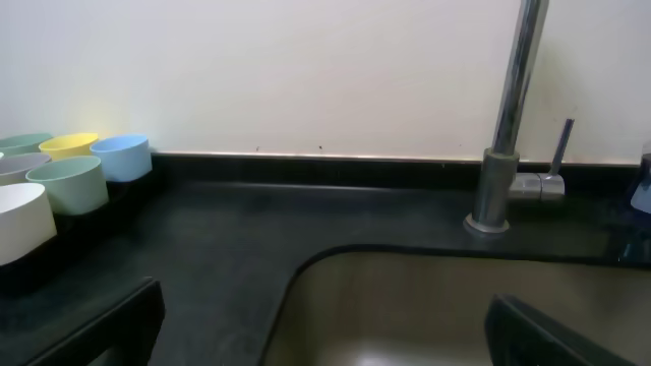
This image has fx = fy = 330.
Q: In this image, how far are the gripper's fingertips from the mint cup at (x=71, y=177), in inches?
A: around 16.1 inches
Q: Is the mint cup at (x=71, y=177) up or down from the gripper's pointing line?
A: down
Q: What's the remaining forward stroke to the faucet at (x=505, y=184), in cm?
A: around 25.7 centimetres
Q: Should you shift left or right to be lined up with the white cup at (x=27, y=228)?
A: left
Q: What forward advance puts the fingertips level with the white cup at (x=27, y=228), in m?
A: around 0.195 metres
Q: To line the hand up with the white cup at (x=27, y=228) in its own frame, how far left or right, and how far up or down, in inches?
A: left 11.8 inches, then down 4.6 inches
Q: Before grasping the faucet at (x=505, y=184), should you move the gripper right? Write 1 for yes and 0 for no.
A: 1
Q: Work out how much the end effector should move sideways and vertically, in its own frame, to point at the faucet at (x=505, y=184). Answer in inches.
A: right 7.7 inches, then down 3.8 inches
